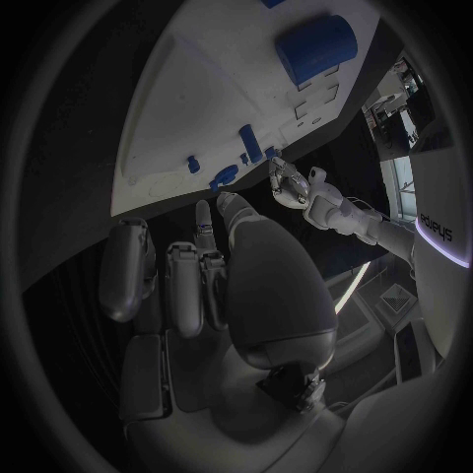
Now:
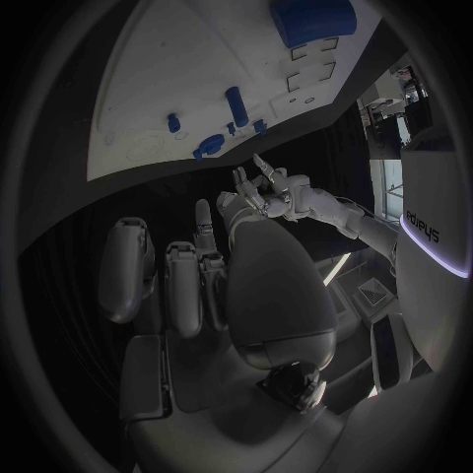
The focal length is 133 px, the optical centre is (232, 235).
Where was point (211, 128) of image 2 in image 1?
[226, 161]
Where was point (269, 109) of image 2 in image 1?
[279, 136]
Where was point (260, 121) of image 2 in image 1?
[271, 148]
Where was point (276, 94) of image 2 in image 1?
[284, 121]
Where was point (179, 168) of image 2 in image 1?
[197, 199]
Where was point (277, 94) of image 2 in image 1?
[285, 121]
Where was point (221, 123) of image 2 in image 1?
[234, 155]
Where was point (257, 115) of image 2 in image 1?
[268, 143]
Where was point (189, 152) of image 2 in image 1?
[206, 184]
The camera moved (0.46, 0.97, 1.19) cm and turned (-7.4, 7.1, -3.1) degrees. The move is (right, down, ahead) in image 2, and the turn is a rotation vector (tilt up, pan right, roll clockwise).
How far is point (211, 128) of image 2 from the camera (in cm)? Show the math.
Match in image 1: (226, 161)
Lens distortion: too large to triangulate
Depth ≈ 20.7 cm
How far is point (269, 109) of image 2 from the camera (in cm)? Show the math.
Match in image 1: (279, 136)
Lens distortion: too large to triangulate
Depth ≈ 21.0 cm
